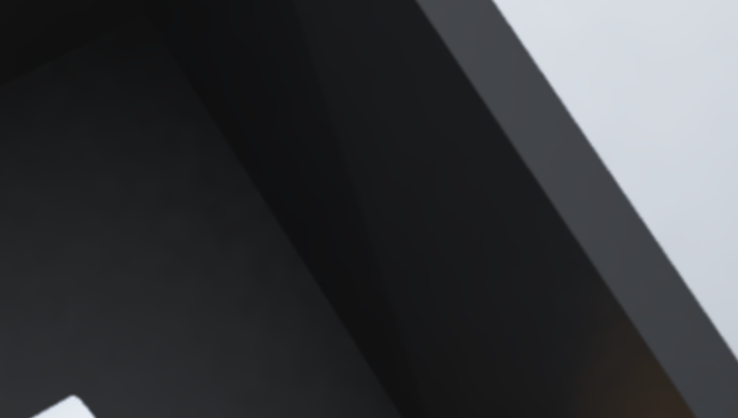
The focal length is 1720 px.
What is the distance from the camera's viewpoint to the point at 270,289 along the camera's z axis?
483mm

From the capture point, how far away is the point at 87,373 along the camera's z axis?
1.530 feet

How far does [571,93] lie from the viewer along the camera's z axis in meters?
0.52

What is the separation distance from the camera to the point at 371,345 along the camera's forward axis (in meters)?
0.47

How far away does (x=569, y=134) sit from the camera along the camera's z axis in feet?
1.08

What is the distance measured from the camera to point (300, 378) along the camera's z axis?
476mm

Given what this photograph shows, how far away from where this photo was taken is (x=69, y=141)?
48.8 cm
